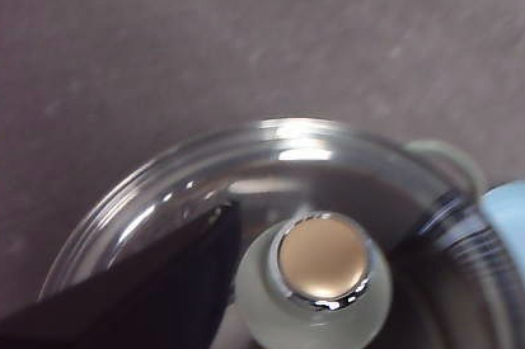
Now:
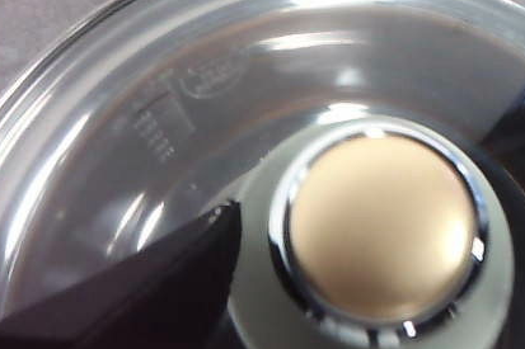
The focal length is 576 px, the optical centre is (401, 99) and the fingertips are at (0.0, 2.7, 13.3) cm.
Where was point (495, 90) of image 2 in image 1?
[394, 220]
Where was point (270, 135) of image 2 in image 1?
[252, 238]
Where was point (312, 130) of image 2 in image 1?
[287, 220]
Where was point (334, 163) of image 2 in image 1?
[302, 229]
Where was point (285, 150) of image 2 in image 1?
[272, 229]
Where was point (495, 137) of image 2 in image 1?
[395, 255]
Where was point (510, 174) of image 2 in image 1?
[405, 280]
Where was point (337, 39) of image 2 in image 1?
[291, 183]
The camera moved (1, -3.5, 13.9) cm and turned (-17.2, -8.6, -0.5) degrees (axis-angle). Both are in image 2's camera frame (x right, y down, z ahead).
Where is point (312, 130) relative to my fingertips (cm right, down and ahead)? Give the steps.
In image 1: (287, 220)
Lens distortion: small
Corrected for the turn = (287, 220) rotated by (17.2, 8.6, 0.5) degrees = (376, 44)
Shift in y = 44 − 130 = -86 px
Pixels from centre = 44 − 99 = -55 px
Depth = (focal length × move down − pixels from centre × move ahead) ÷ shift = (576 × (-3.5) − (-55) × 13.9) ÷ (-86) = (-2016 − (-764.5)) ÷ (-86) = -1251.5 ÷ (-86) = 14.6 cm
Right of the camera = (x − centre x) × depth ÷ focal length = (312 − 401) × 14.6 ÷ 576 = -2.3 cm
Down from the camera = (y − centre y) × depth ÷ focal length = (130 − 99) × 14.6 ÷ 576 = 0.8 cm
From the fingertips = (right, down, depth) − fingertips = (-2.3, 0.8, 14.6) − (0.0, 2.7, 13.3) = (-2.3, -1.9, 1.3) cm
Would closing now pinch that exact spot? no
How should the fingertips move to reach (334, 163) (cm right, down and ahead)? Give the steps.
In image 1: (302, 229)
Lens distortion: small
Corrected for the turn = (302, 229) rotated by (17.2, 8.6, 0.5) degrees = (391, 52)
Shift in y = 52 − 163 = -111 px
Pixels from centre = 52 − 99 = -47 px
Depth = (focal length × move down − pixels from centre × move ahead) ÷ shift = (576 × (-3.5) − (-47) × 13.9) ÷ (-111) = (-2016 − (-653.3)) ÷ (-111) = -1362.7 ÷ (-111) = 12.3 cm
Right of the camera = (x − centre x) × depth ÷ focal length = (334 − 401) × 12.3 ÷ 576 = -1.4 cm
Down from the camera = (y − centre y) × depth ÷ focal length = (163 − 99) × 12.3 ÷ 576 = 1.4 cm
From the fingertips = (right, down, depth) − fingertips = (-1.4, 1.4, 12.3) − (0.0, 2.7, 13.3) = (-1.4, -1.3, -1.0) cm
Would closing now pinch that exact spot? maybe
